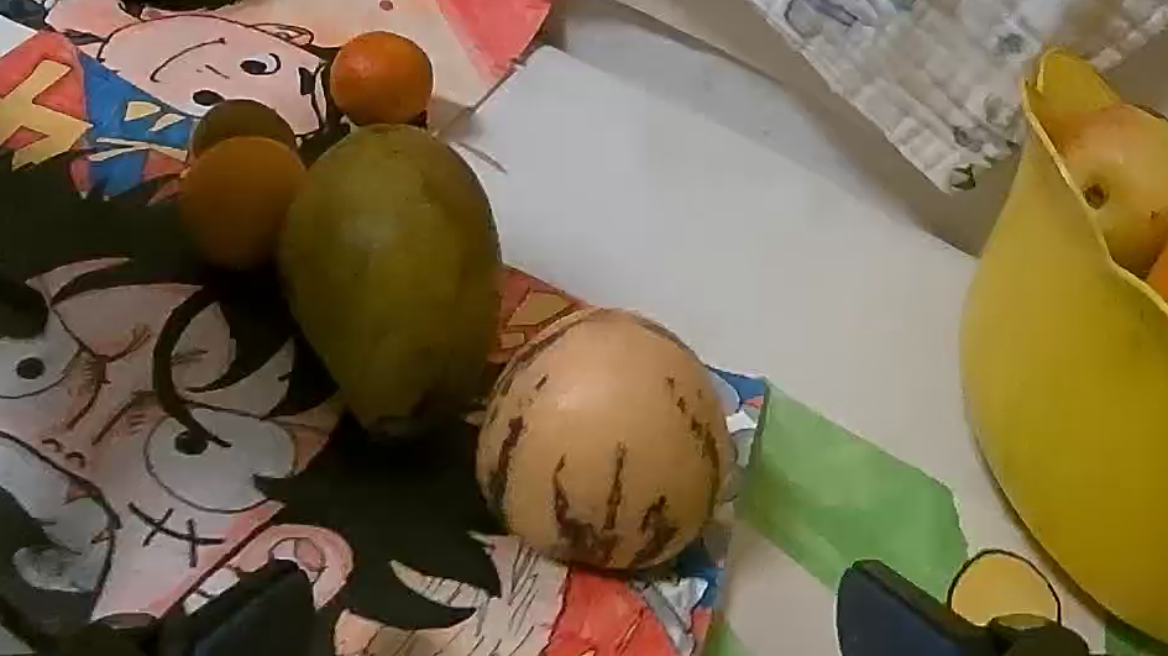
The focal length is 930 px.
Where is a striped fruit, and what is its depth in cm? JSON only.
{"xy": [603, 445], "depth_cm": 17.5}
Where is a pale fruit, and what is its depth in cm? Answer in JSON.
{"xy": [1132, 166], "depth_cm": 24.3}
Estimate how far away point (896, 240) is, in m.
0.35
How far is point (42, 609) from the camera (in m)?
0.15
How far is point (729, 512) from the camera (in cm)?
21.7
